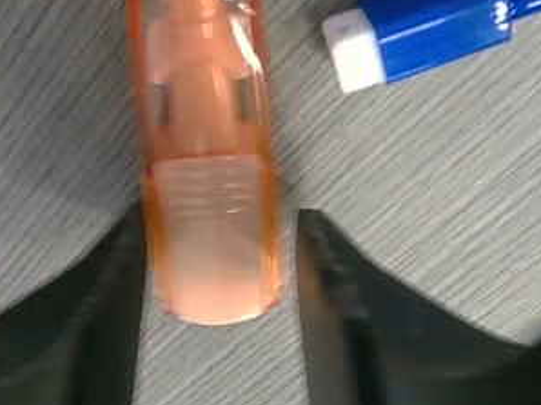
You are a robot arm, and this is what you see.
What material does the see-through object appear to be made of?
It appears to be made of translucent plastic.
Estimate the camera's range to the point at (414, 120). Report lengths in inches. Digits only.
5.7
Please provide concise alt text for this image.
A translucent orange object lies on a grey streaked surface near a blue object with a white tip, with dark gripper fingers in the foreground.
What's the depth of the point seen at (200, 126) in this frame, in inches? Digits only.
4.7
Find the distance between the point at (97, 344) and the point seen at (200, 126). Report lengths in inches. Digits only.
1.7
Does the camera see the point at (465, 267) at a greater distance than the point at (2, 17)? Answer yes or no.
yes
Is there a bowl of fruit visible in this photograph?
No, there is no bowl of fruit in view.
